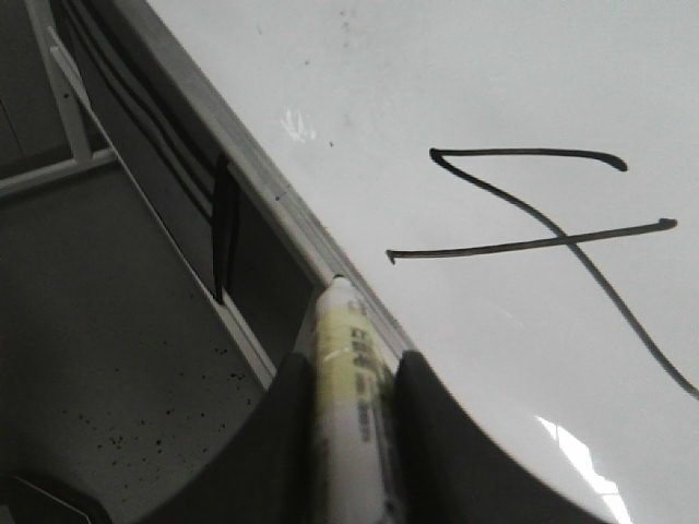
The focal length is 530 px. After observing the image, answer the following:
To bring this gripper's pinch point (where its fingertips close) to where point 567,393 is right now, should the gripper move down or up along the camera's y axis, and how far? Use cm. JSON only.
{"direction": "down", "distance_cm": 3.1}

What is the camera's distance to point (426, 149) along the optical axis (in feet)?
0.894

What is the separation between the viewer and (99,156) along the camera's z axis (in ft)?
3.980

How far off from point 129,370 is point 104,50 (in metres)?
0.679

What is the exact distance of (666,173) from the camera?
0.229m

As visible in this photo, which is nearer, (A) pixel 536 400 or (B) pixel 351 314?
(B) pixel 351 314

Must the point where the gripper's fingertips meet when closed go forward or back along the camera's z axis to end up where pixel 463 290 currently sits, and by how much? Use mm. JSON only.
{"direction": "forward", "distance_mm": 141}

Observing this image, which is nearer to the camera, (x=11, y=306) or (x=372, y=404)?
(x=372, y=404)

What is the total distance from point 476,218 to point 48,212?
1206 mm

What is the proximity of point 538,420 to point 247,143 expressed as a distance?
8.40 inches

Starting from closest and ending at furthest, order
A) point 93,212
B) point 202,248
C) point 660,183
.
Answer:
point 660,183
point 202,248
point 93,212

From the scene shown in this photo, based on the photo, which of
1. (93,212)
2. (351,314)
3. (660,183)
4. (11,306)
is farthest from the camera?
(93,212)

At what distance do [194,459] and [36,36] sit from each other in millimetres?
787

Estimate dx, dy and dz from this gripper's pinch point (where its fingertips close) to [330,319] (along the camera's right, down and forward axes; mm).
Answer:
(-6, -16, 7)

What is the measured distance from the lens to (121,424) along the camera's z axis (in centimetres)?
100.8

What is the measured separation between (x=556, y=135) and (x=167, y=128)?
0.404m

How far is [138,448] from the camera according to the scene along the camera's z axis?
39.02 inches

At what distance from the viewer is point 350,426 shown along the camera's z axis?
8.6cm

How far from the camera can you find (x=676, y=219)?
0.742 feet

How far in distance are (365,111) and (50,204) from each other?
3.797ft

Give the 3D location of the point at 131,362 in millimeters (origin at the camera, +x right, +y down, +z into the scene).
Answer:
(-444, 225, 1074)

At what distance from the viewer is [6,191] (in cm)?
115.2

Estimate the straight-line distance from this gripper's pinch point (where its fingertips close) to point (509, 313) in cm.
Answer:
15.0

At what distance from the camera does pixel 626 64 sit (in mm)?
239

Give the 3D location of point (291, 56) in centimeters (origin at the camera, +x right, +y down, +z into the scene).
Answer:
(-3.6, -11.2, 30.9)

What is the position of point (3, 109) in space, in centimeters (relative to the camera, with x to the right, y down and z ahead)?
(-64.2, -25.8, 98.7)

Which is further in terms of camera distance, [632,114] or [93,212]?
[93,212]
